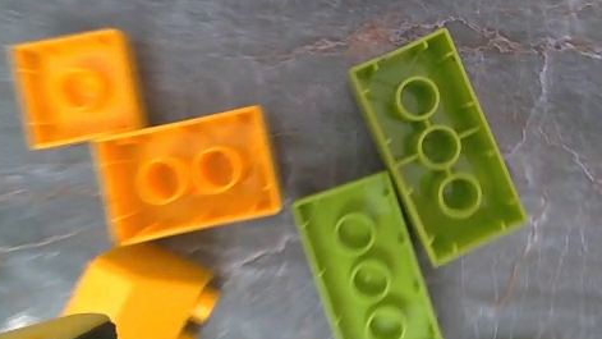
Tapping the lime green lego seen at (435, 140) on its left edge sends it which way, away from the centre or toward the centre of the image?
Away from the centre.
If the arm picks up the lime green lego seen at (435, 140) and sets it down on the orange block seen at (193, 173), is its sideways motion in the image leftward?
Yes.
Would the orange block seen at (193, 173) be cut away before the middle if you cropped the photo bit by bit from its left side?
Yes.
